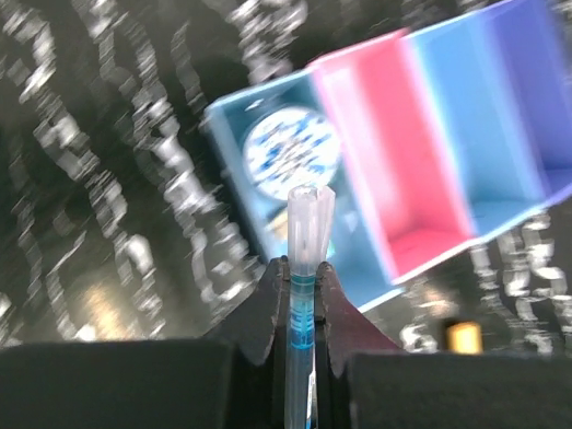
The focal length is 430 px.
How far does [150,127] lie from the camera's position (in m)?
0.328

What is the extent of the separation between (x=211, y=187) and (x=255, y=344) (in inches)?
10.70

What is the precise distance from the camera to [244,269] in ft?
1.152

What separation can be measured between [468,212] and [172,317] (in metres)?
0.274

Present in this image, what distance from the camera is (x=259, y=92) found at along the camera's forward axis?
27.7cm

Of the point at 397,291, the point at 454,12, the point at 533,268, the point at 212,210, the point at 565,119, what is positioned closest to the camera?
the point at 397,291

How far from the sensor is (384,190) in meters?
0.379

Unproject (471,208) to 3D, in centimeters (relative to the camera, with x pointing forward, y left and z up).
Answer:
(38.9, -17.4, 0.6)

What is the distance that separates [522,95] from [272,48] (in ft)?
0.801

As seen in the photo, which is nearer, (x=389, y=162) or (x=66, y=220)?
(x=66, y=220)

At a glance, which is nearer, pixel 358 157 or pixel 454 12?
pixel 358 157

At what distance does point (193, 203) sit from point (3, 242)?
0.130 meters

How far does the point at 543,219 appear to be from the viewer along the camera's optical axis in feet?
1.438

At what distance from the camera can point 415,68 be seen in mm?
304

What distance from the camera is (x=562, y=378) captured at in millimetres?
32

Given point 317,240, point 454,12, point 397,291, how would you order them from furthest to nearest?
point 454,12
point 397,291
point 317,240

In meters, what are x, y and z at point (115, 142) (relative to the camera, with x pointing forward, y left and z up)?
(0.322, 0.126, 0.053)

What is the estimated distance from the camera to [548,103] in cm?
37.6

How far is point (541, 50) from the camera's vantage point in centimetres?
35.9

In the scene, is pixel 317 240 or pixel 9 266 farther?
pixel 9 266

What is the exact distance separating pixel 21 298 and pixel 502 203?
15.36 inches

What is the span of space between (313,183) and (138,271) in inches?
5.98

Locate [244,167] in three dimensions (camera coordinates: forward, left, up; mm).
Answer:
(277, 26, 30)
